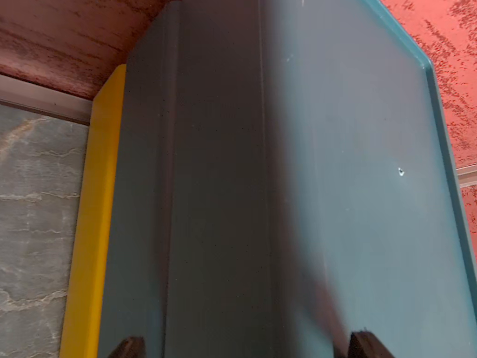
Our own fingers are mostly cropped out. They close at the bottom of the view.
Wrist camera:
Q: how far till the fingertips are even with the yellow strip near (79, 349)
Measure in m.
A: 0.062 metres
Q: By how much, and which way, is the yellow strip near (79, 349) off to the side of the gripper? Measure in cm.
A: left by 10.2 centimetres
